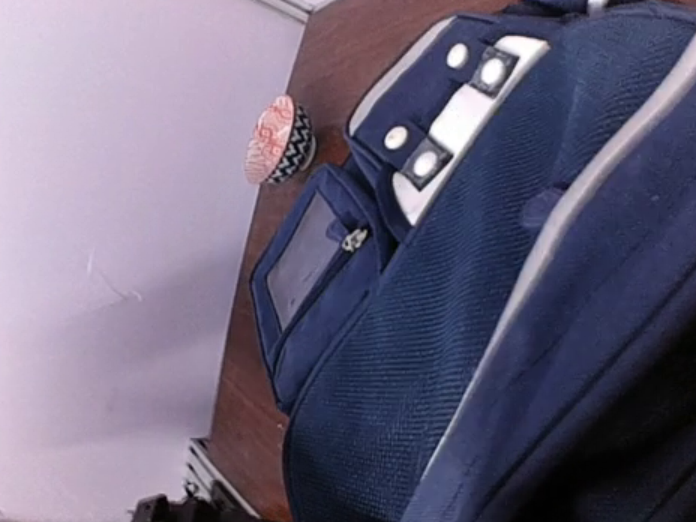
Measure the straight-line distance from the spot at (672, 441) to the spot at (152, 473). Use centimetres. Number only.
79.4

Give an estimate of the distance between the spot at (272, 270) and the spot at (369, 66). Use centimetres. Number only.
31.7

how much further back is the spot at (152, 473) compared to the spot at (272, 270)
Use centimetres. Number only.
34.4

In three-dimensional space, how far apart are the spot at (123, 351) and the spot at (639, 411)? Use centimetres. Number only.
72.5

